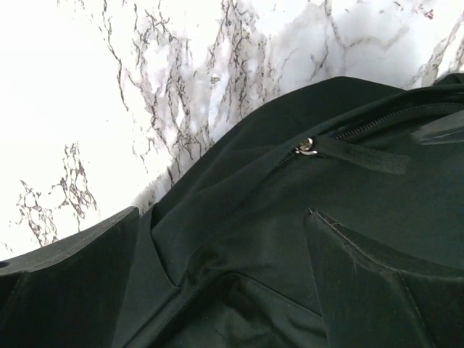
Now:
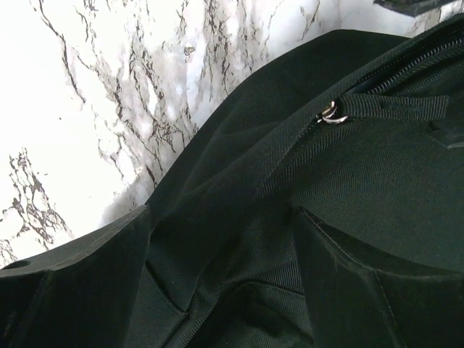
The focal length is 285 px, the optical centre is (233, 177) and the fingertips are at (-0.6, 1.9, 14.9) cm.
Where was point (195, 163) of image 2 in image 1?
[205, 170]
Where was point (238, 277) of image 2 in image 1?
[224, 267]
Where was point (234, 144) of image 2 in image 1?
[238, 159]
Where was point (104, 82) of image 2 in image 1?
[145, 97]
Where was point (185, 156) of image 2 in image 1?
[198, 165]
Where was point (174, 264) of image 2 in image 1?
[176, 244]
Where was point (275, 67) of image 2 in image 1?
[283, 101]
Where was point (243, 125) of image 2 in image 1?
[248, 144]
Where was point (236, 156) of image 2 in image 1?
[231, 173]
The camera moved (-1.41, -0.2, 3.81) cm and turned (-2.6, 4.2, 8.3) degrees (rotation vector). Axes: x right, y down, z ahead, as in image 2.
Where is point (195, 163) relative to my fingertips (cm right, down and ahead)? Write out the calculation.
Match in image 1: (205, 170)
Lens distortion: small
Corrected for the turn = (205, 170) rotated by (2.6, -4.2, -8.3) degrees = (182, 163)
Disparity in x = 182 - 195 = -13 px
Pixels from centre = 182 - 233 = -51 px
Depth = (focal length * move right - pixels from centre * move ahead) / disparity = (285 * (-1.41) - (-51) * 3.81) / (-13) = (-401.85 - (-194.31)) / (-13) = -207.54 / (-13) = 16.0 cm
Right of the camera = (x - centre x) * depth / focal length = (195 - 233) * 16.0 / 285 = -2.1 cm
Down from the camera = (y - centre y) * depth / focal length = (163 - 177) * 16.0 / 285 = -0.8 cm
From the fingertips = (right, down, depth) - fingertips = (-2.1, -0.8, 16.0) - (-0.6, 1.9, 14.9) = (-1.5, -2.7, 1.1) cm
Between the fingers? no
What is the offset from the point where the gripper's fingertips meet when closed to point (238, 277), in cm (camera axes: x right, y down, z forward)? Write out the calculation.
Match in image 1: (224, 267)
Lens distortion: small
Corrected for the turn = (224, 267) rotated by (2.6, -4.2, -8.3) degrees = (215, 255)
Disparity in x = 215 - 238 = -23 px
Pixels from centre = 215 - 233 = -18 px
Depth = (focal length * move right - pixels from centre * move ahead) / disparity = (285 * (-1.41) - (-18) * 3.81) / (-23) = (-401.85 - (-68.58)) / (-23) = -333.27 / (-23) = 14.5 cm
Right of the camera = (x - centre x) * depth / focal length = (238 - 233) * 14.5 / 285 = 0.3 cm
Down from the camera = (y - centre y) * depth / focal length = (277 - 177) * 14.5 / 285 = 5.1 cm
From the fingertips = (right, down, depth) - fingertips = (0.3, 5.1, 14.5) - (-0.6, 1.9, 14.9) = (0.9, 3.2, -0.4) cm
Between the fingers? maybe
